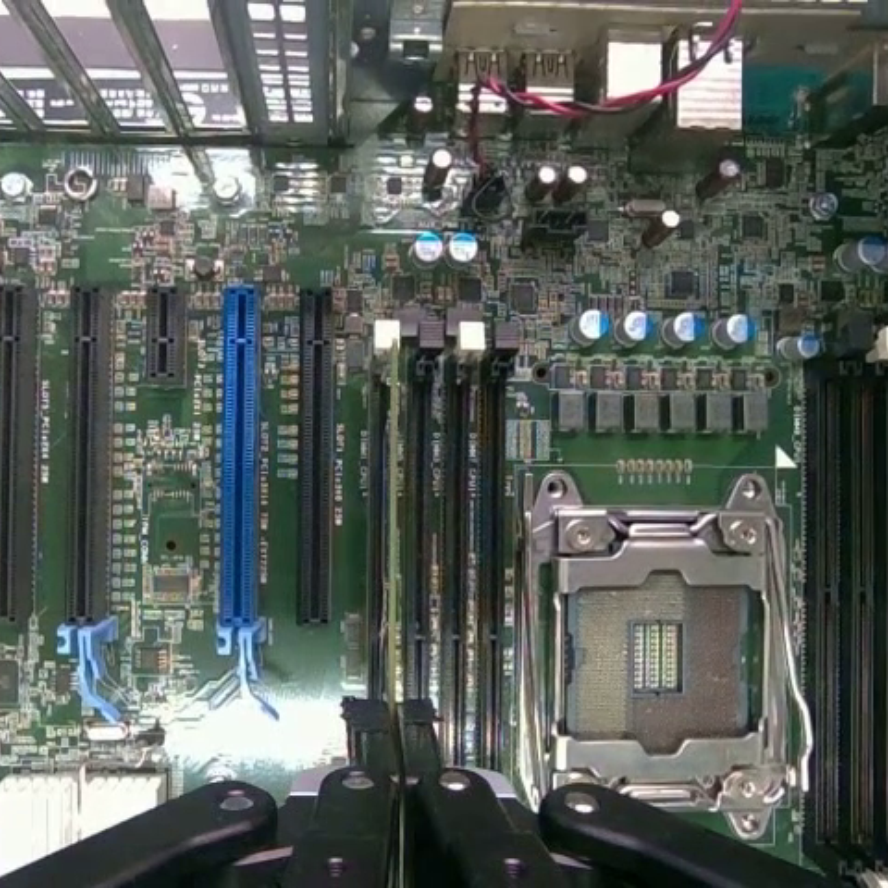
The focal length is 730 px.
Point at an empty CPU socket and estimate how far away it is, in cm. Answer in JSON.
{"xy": [659, 648], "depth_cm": 20.4}
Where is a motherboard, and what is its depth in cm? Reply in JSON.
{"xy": [191, 740], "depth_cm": 20.1}
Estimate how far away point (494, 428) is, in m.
0.205
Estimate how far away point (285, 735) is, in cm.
20.2
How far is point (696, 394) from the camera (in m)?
0.206
